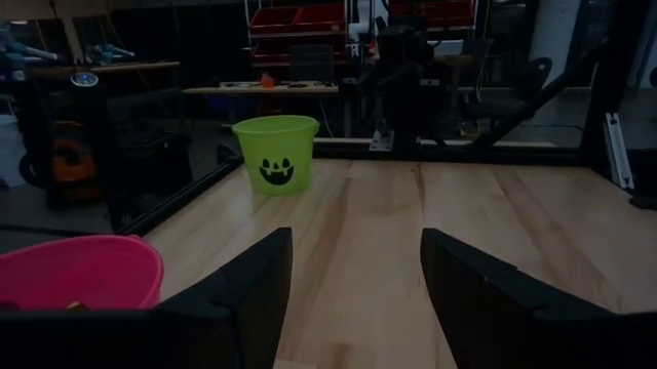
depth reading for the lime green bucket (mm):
542
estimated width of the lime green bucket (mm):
118
